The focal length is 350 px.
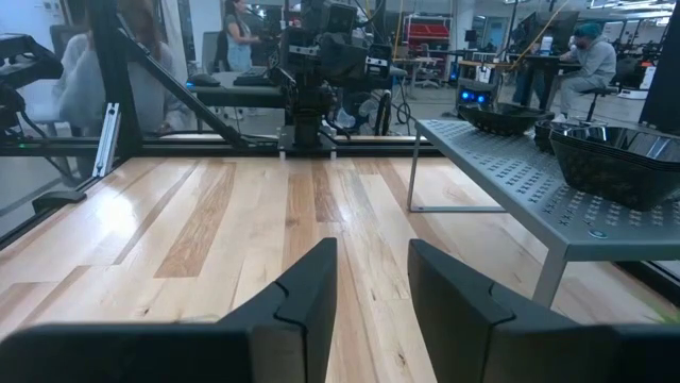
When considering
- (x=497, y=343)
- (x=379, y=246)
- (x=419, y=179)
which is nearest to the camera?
(x=497, y=343)

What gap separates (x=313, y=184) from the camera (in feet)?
1.898

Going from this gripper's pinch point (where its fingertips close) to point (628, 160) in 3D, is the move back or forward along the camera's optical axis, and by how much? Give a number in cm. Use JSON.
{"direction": "forward", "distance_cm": 14.1}

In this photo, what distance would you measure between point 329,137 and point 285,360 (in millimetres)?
710

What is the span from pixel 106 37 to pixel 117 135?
0.179 metres

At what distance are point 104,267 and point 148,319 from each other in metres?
0.104

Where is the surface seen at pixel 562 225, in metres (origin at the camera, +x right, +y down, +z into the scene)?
(0.151, 0.022, 0.233)

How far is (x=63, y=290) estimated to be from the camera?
1.060 feet

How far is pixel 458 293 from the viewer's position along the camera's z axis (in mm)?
71

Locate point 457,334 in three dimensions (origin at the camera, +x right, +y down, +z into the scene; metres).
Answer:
(0.025, 0.030, 0.072)

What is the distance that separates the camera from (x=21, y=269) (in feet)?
1.140

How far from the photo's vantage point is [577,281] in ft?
1.244

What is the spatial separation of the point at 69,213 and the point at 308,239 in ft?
1.053

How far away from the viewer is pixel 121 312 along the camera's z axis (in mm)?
304

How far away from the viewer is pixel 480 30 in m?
3.225

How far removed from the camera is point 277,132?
2.572ft

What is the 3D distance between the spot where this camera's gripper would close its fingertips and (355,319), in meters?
0.225

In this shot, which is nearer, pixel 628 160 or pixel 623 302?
pixel 628 160

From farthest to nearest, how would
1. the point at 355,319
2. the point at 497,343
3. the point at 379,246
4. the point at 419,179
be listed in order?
the point at 419,179 > the point at 379,246 > the point at 355,319 > the point at 497,343

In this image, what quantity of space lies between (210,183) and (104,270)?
9.14 inches

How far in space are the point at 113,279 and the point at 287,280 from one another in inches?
13.66

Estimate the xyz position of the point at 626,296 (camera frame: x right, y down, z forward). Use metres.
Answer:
(0.303, 0.109, 0.363)

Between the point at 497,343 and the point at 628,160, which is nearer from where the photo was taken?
the point at 497,343

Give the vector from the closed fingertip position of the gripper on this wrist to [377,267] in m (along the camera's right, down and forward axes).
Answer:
(0.032, 0.064, 0.274)

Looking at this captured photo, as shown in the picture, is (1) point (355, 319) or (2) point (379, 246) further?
(2) point (379, 246)

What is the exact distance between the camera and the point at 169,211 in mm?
473

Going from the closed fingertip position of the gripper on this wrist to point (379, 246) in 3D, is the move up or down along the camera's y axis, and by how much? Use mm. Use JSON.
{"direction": "down", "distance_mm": 46}
